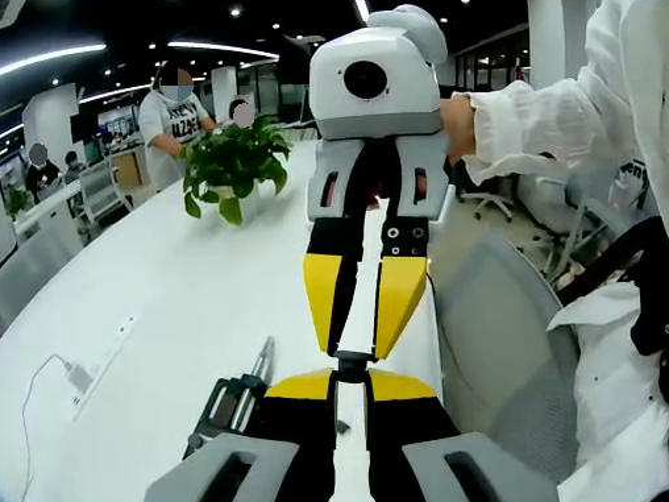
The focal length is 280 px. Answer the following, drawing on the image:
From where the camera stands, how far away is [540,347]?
0.24 meters

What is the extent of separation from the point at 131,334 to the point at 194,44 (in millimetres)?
6238

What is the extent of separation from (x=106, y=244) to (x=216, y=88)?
616.6 centimetres

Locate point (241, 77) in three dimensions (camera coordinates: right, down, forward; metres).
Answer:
(-2.184, -4.009, 5.279)

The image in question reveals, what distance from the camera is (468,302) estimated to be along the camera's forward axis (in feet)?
1.33

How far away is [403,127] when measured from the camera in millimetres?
149

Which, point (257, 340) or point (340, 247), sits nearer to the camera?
point (340, 247)

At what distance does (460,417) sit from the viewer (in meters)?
0.30

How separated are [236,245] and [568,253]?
6.016ft

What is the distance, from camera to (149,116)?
3.929ft

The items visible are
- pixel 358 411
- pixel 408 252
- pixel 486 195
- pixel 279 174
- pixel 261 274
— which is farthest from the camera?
pixel 486 195

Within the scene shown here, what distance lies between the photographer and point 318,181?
16.5 cm

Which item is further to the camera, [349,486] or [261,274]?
[261,274]

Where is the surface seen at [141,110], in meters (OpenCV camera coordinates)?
(-1.165, -0.841, 1.213)

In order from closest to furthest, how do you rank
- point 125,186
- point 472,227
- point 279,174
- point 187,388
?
point 187,388 < point 279,174 < point 472,227 < point 125,186

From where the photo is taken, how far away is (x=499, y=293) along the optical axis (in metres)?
0.35

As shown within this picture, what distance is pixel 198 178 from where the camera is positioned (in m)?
0.69

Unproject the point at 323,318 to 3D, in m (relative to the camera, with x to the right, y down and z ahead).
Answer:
(-0.005, 0.032, 0.129)

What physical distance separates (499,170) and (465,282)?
0.818ft

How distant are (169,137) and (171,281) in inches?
43.72

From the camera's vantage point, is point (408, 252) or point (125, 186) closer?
point (408, 252)

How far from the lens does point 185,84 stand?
4.398 ft

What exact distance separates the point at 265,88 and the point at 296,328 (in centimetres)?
647.1
